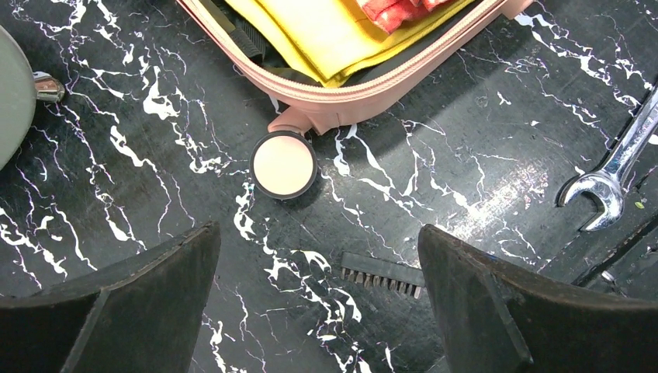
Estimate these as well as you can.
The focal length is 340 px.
<question>For grasp planning: is the width of the round wheel at pixel column 284, row 162 less than 7 centimetres?</question>
<answer>Yes</answer>
<question>Keeping the round wheel at pixel column 284, row 162 where it is, which way must the red cloth at pixel column 391, row 19 be moved to reach it, right or left?</question>
<answer>Left</answer>
<question>Direction in the image for moving the round wheel at pixel column 284, row 162 to the red cloth at pixel column 391, row 19? Answer up or down.</question>
<answer>Up</answer>
<question>Given the location of the salmon-pink hard-shell suitcase at pixel column 325, row 109, what camera-frame translation (left/right, up/down, forward/back) would bring the red cloth at pixel column 391, row 19 to it?</question>
<answer>Left: 5 centimetres / down: 8 centimetres / back: 4 centimetres</answer>
